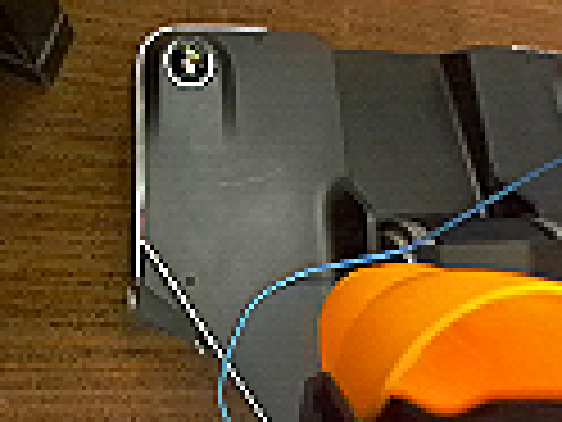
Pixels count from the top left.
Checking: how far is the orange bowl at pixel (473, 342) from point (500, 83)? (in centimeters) My estimate is 49.1 centimeters.
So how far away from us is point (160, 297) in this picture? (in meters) Roughly 0.402 meters.
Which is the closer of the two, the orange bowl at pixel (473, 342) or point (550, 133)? The closer one is the orange bowl at pixel (473, 342).
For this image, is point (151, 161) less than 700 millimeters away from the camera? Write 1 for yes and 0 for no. 1
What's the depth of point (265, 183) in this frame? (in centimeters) It's roughly 43.9 centimeters from the lens.
